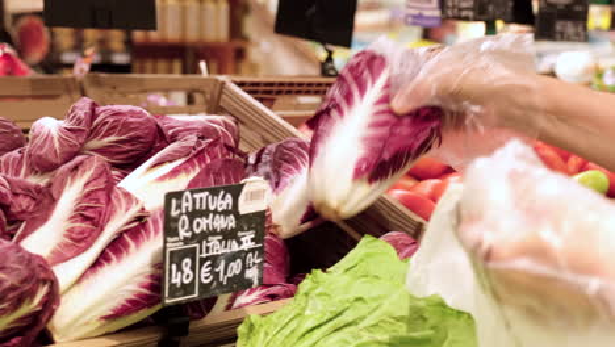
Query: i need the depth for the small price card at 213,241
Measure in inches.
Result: 42.8 inches
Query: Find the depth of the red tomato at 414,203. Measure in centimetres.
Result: 154.3 centimetres
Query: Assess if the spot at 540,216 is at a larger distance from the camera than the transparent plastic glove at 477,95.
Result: nope
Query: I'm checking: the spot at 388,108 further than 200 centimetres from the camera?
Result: nope
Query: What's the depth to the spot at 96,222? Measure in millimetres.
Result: 1112 millimetres
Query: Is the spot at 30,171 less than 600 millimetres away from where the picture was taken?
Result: nope
